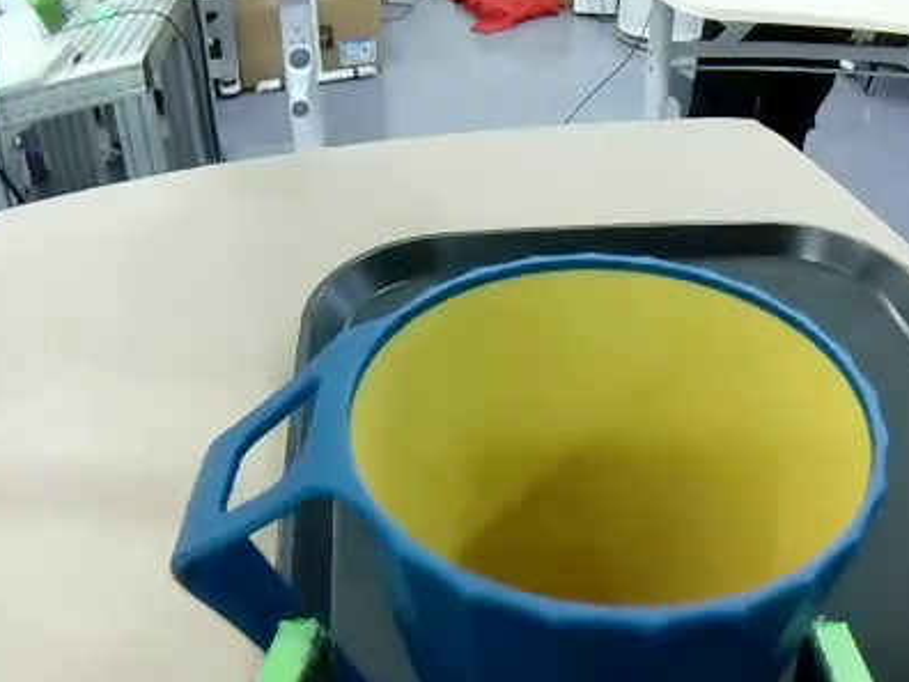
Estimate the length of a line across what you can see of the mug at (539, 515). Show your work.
Physical span ≈ 8.2 cm
Edges: (314, 362), (779, 678)
Span in the image = sqrt((779 - 314)^2 + (678 - 362)^2) = 562 px
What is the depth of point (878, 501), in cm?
10.3
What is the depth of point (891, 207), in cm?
243.6
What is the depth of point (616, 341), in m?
0.147
